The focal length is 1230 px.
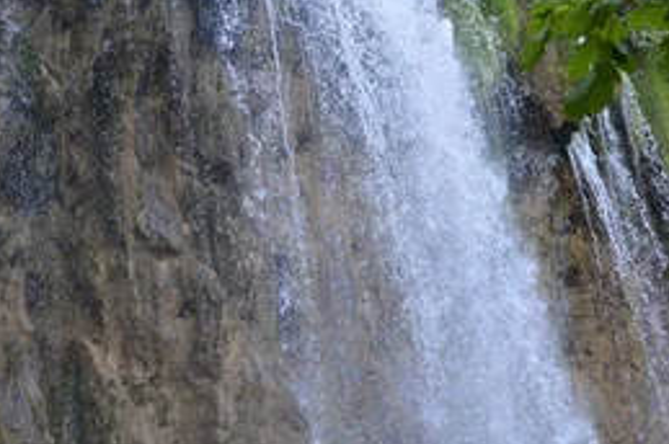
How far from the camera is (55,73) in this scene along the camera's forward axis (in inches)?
408

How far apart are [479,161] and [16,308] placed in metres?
6.03

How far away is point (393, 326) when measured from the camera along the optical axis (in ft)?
39.3

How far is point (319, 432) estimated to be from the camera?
10951 millimetres

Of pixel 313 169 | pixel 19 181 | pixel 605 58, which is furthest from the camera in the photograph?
pixel 313 169

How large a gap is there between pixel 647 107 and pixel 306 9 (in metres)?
6.25

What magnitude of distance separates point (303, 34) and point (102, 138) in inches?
111

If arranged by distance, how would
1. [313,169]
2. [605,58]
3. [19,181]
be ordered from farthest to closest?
[313,169] → [19,181] → [605,58]

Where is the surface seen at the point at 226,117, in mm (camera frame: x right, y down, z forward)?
(-1017, -977, 11460)

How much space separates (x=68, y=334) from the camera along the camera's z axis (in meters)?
9.91

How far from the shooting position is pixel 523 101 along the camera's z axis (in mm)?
14946

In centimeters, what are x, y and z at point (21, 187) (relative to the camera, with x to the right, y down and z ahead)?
(-257, -29, 996)

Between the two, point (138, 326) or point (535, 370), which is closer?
point (138, 326)

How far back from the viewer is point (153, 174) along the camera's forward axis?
10.9 meters

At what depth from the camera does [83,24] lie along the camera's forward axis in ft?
35.1

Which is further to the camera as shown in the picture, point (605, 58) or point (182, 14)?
point (182, 14)

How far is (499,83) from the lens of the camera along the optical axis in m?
14.7

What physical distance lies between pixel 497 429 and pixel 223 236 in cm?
343

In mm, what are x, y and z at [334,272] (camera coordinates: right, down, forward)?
(-5, 483, 11806)

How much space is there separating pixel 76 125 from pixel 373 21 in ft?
14.1

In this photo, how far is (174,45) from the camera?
1129cm

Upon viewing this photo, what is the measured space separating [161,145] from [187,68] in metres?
0.83

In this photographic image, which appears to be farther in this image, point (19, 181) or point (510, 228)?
point (510, 228)
